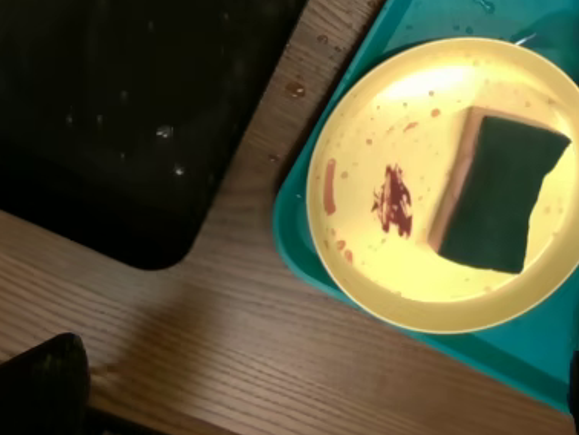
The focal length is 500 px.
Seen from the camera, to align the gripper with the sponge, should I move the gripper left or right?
Right

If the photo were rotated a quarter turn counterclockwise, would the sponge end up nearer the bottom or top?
Top

